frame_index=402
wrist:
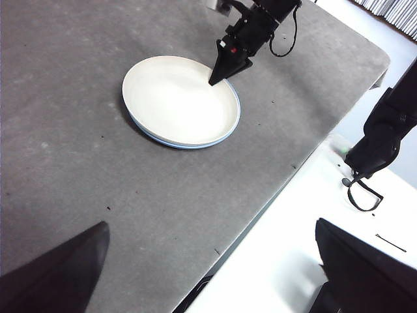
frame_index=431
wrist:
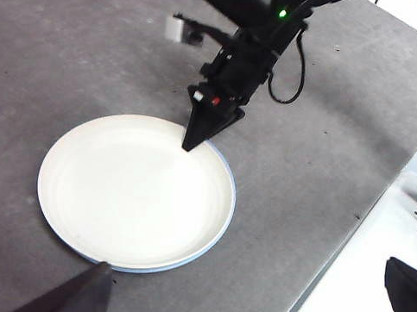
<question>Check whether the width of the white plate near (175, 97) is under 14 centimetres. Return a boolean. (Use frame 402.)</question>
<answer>False</answer>
